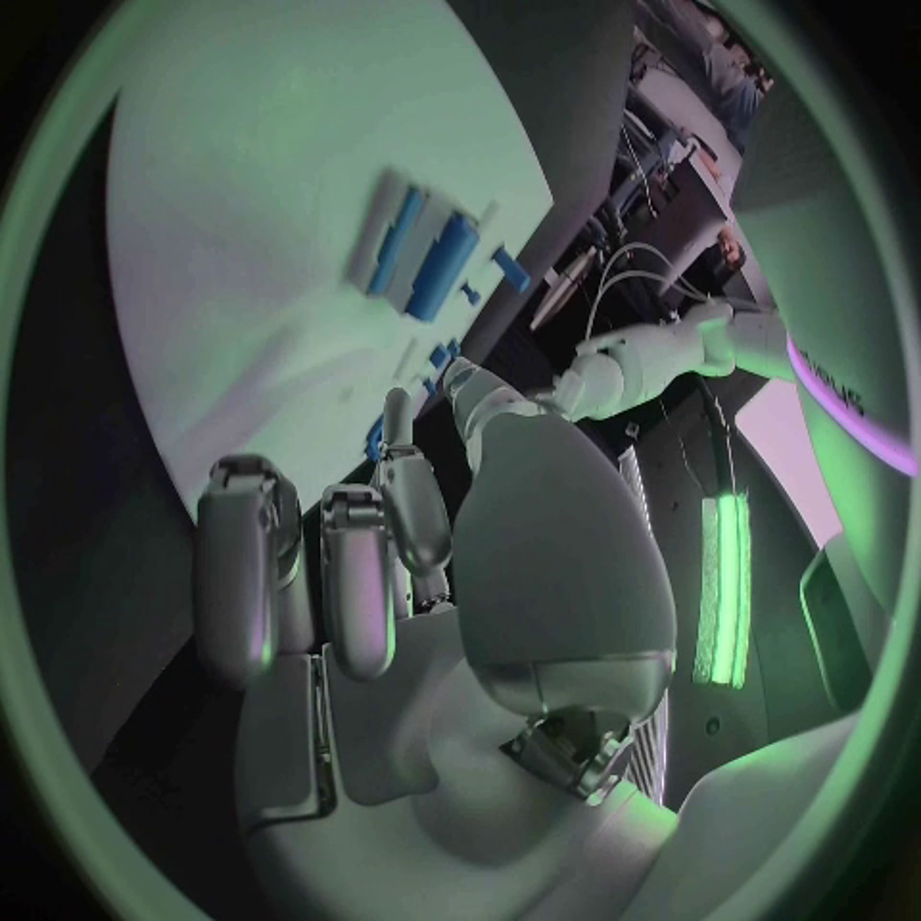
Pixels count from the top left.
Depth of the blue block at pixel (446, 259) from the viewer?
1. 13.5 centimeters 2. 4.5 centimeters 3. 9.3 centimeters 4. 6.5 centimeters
1.
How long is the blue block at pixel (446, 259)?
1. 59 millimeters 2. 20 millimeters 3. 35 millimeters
1.
